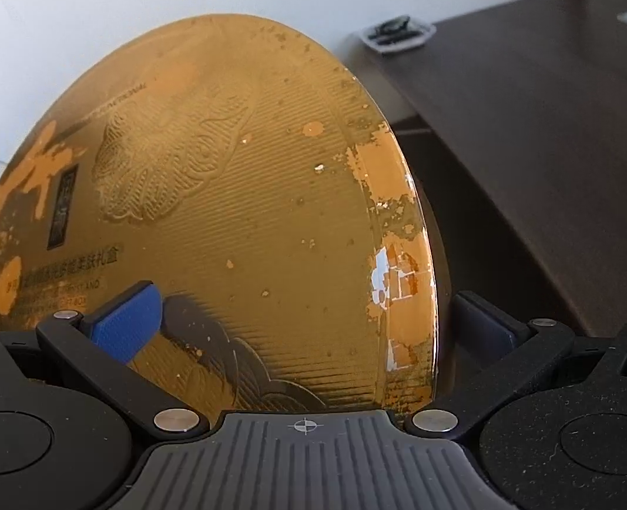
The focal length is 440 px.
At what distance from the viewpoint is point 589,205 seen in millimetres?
181

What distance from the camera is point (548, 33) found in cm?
36.4

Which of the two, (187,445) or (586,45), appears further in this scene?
(586,45)

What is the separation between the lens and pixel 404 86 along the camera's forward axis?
376mm

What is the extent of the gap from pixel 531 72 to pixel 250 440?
1.185 ft

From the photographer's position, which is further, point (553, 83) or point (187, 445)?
point (553, 83)

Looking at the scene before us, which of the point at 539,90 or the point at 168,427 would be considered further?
the point at 539,90

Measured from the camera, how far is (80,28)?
465mm

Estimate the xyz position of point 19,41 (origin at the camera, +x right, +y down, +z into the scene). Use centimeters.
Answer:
(-42.0, -28.6, 46.0)

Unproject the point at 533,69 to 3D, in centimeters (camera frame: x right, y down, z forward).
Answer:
(18.8, -15.1, 31.2)

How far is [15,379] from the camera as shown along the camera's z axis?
0.205ft

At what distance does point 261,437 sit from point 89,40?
595 millimetres

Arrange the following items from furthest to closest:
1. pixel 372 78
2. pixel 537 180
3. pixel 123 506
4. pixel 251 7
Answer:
pixel 372 78, pixel 251 7, pixel 537 180, pixel 123 506

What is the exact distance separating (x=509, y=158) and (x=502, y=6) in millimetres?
388

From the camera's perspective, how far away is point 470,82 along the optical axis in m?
0.332

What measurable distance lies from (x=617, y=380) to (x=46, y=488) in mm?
92

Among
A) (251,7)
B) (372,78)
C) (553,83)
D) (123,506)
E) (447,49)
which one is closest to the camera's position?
(123,506)

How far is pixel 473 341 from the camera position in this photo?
105 mm

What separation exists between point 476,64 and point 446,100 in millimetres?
83

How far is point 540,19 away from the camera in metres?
0.404

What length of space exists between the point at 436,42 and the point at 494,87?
17.7 centimetres

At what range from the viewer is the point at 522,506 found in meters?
0.043

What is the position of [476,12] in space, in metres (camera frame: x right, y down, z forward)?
(0.219, -0.314, 0.485)
